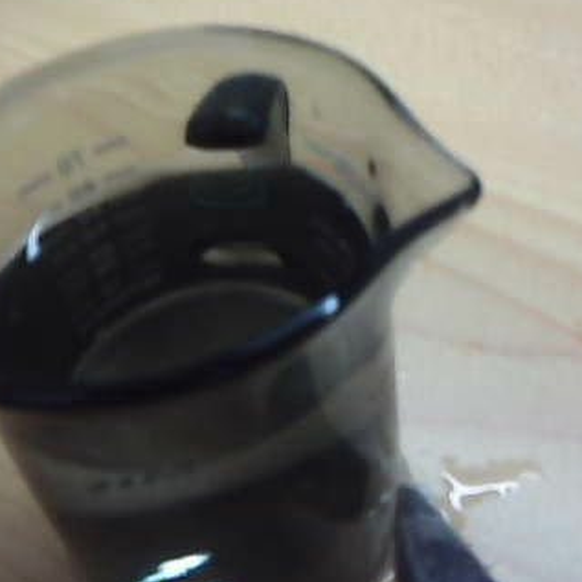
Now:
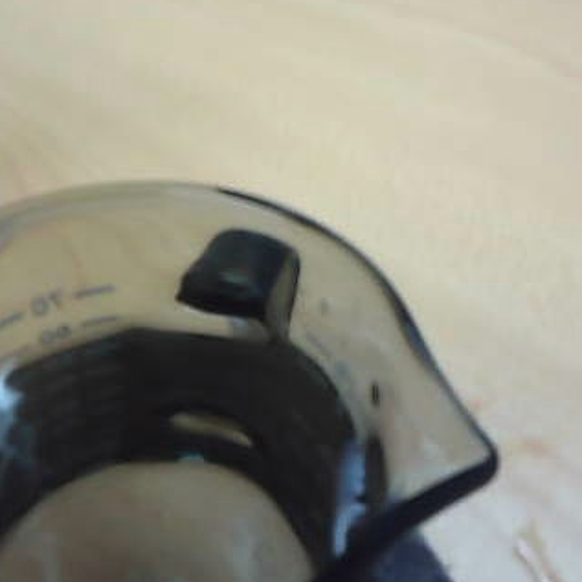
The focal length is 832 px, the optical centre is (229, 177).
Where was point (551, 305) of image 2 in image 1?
[407, 63]
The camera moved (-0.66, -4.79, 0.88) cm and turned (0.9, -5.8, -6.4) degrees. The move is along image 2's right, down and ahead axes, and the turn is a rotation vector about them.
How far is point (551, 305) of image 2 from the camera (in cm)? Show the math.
Match in image 1: (407, 63)
Lens distortion: small
Corrected for the turn = (407, 63) rotated by (-0.9, 5.8, 6.4) degrees = (508, 99)
Shift in y = 99 - 305 = -206 px
Pixels from centre = 99 - 177 = -78 px
Depth = (focal length × move down - pixels from centre × move ahead) / shift = (832 × (-4.79) - (-78) × 0.88) / (-206) = (-3985.28 - (-68.64)) / (-206) = -3916.64 / (-206) = 19.0 cm
